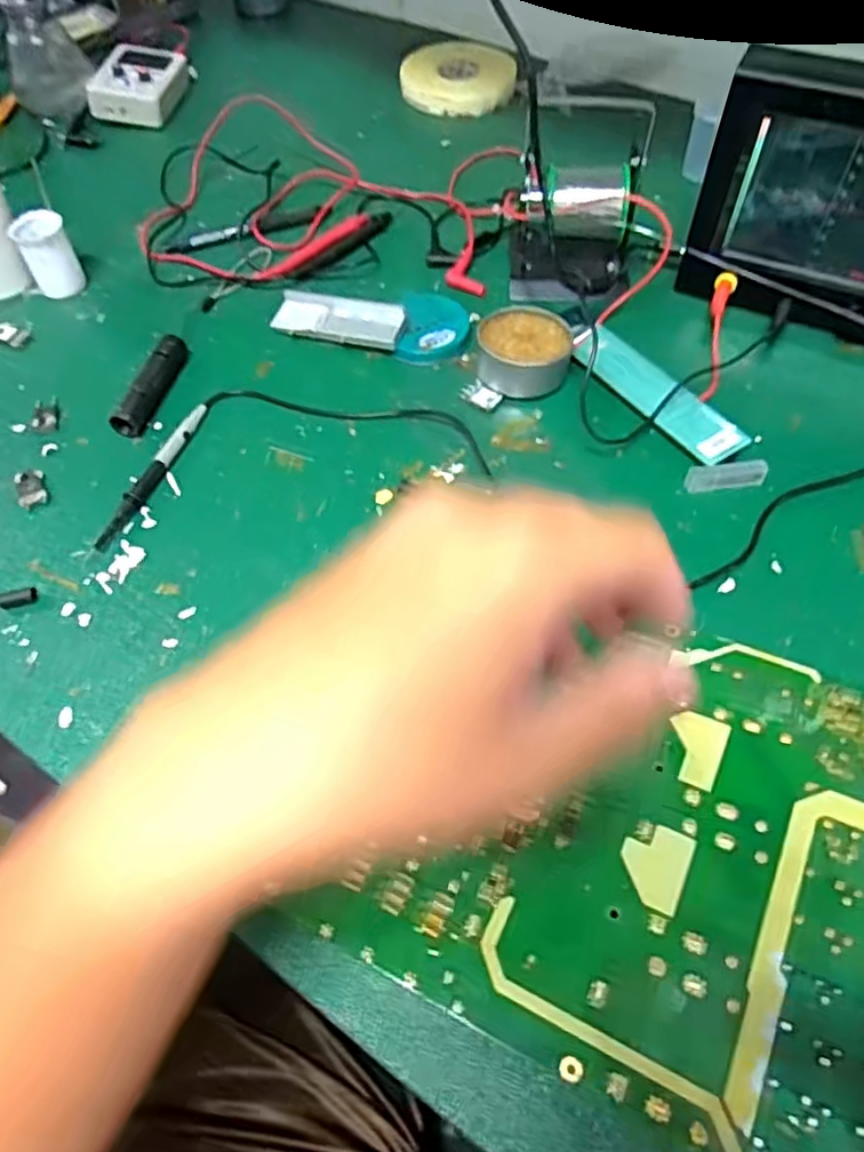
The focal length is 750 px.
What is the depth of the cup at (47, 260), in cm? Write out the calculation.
Endpoints: (30, 210), (67, 299)
Actual size ≈ 7.3 cm
Apparent size = sqrt((67 - 30)^2 + (299 - 210)^2) = 96 px
Depth = focal length * actual size / apparent size = 750 * 7.3 / 96 = 57.0 cm
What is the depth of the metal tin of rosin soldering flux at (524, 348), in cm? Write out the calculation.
Endpoints: (476, 353), (572, 353)
Actual size ≈ 6.6 cm
Apparent size = 572 - 476 = 96 px
Depth = focal length * actual size / apparent size = 750 * 6.6 / 96 = 51.6 cm
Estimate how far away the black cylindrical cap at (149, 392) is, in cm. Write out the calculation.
Endpoints: (181, 337), (120, 435)
Actual size ≈ 7.9 cm
Apparent size = sqrt((181 - 120)^2 + (435 - 337)^2) = 115 px
Depth = focal length * actual size / apparent size = 750 * 7.9 / 115 = 51.5 cm
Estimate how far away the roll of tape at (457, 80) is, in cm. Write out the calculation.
Endpoints: (398, 79), (517, 79)
Actual size ≈ 11.7 cm
Apparent size = 517 - 398 = 119 px
Depth = focal length * actual size / apparent size = 750 * 11.7 / 119 = 73.7 cm
